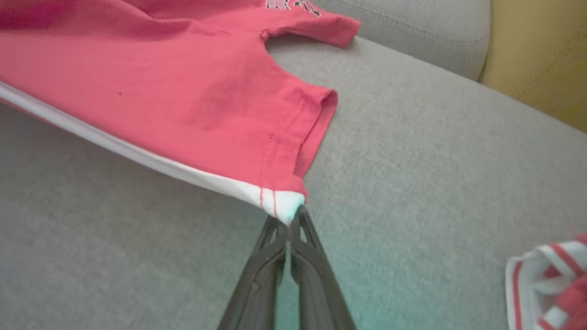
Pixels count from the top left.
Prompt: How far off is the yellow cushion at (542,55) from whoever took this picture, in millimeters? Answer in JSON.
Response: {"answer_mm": 336}

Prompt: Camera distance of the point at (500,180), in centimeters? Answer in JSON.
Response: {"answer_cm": 17.8}

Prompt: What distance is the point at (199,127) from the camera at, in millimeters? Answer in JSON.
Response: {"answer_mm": 151}

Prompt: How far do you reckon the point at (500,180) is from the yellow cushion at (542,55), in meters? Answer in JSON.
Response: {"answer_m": 0.286}

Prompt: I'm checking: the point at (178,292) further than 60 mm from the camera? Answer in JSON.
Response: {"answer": true}

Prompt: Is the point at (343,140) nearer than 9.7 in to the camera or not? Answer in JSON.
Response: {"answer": true}

